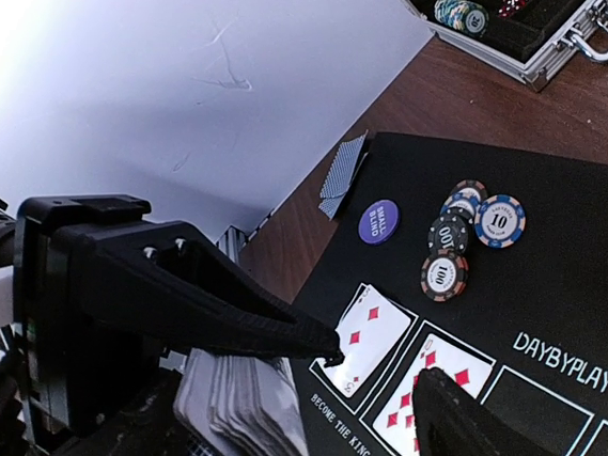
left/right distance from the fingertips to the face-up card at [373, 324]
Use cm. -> 6 to the right
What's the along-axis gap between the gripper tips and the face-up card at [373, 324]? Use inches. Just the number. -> 6
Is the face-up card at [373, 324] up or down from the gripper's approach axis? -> down
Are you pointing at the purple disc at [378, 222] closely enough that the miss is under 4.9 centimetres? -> no
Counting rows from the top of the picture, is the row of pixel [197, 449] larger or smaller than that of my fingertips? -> larger
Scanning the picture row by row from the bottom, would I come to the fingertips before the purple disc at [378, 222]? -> yes
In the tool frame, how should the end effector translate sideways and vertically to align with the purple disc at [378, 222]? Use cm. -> 8 to the right and 7 down
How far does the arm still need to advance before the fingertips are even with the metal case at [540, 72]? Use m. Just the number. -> 0.21
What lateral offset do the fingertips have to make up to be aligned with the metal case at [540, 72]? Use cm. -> 21 to the right
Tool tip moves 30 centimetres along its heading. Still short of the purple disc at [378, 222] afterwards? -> no
